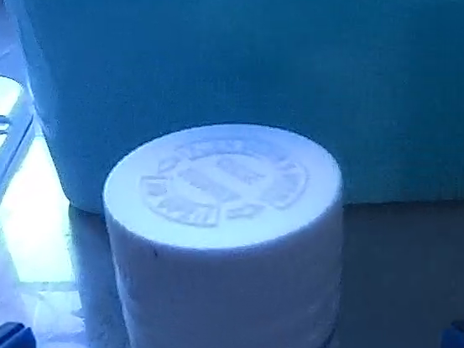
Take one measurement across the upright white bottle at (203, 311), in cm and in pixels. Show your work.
True size: about 4.3 cm
Endpoints: (122, 311), (339, 311)
Size in the image = 339 - 122 = 217 px
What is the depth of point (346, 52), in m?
0.219
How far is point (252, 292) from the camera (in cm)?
10.7
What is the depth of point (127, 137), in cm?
24.5
